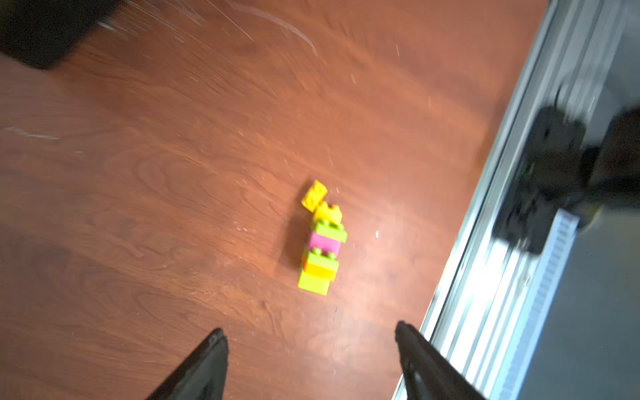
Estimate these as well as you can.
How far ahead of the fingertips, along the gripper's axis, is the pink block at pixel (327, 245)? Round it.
0.15 m.

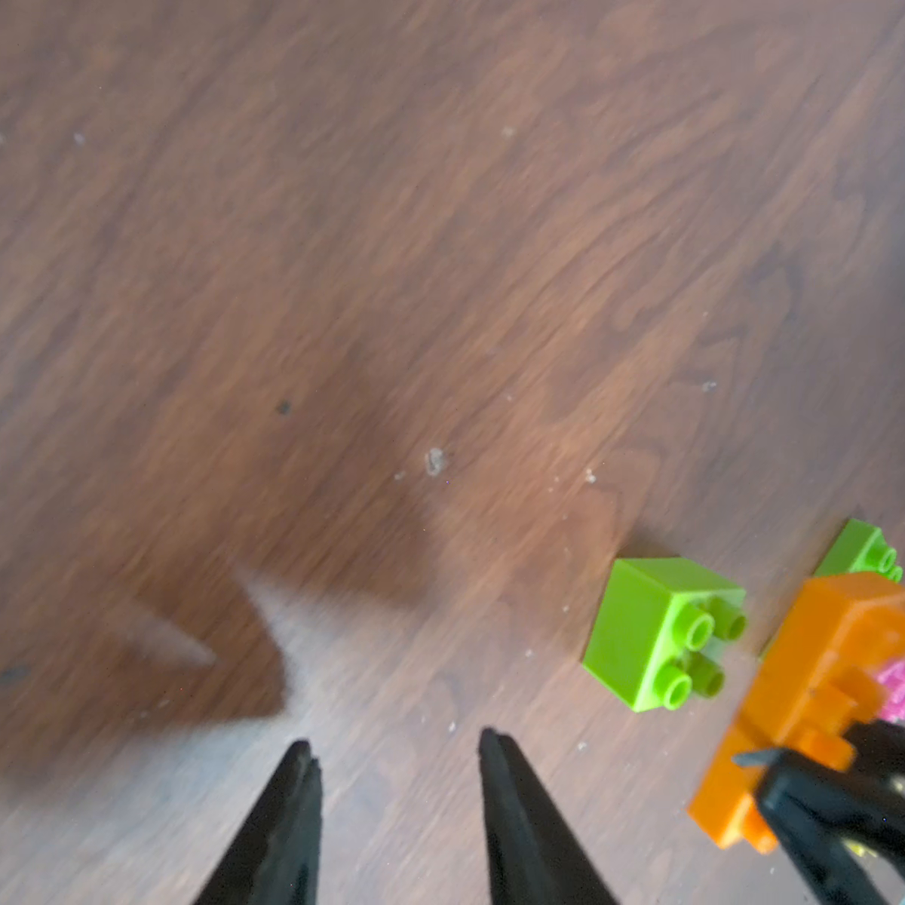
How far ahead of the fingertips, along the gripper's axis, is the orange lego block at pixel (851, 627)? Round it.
0.04 m.

